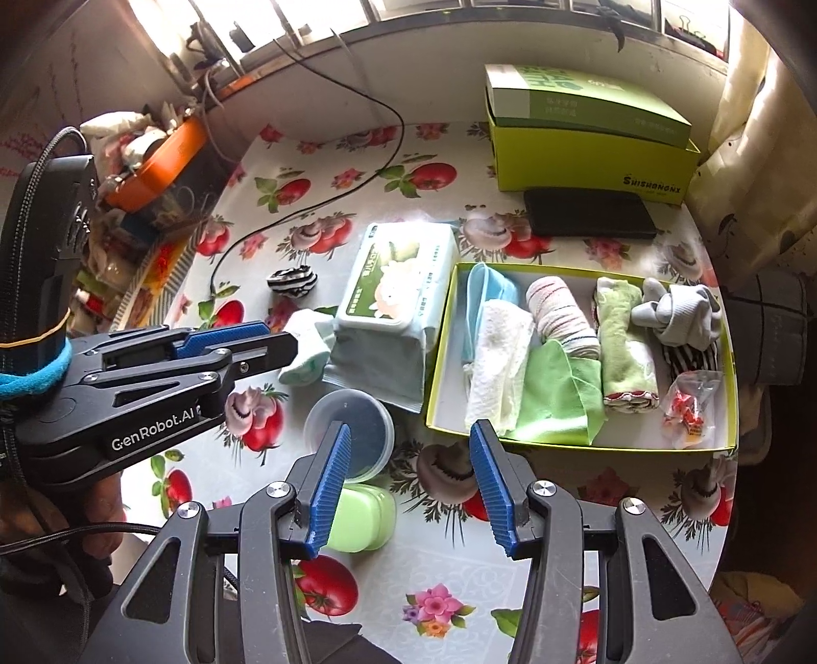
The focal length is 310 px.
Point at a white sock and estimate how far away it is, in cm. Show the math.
Pixel: (307, 345)
Opposite edges: (303, 385), (312, 310)
Apparent size = √((312 - 303)² + (385 - 310)²) = 76 px
Actual size ≈ 7.7 cm
Distance from the camera = focal length · actual size / apparent size = 310 · 7.7 / 76 = 31.4 cm
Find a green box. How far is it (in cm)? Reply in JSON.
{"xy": [587, 148], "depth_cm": 26.0}
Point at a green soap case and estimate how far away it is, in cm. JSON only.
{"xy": [360, 519], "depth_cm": 19.1}
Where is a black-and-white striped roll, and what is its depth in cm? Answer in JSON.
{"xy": [292, 282], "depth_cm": 33.0}
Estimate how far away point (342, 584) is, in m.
0.224
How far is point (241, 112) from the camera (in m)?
0.429
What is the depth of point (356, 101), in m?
0.416
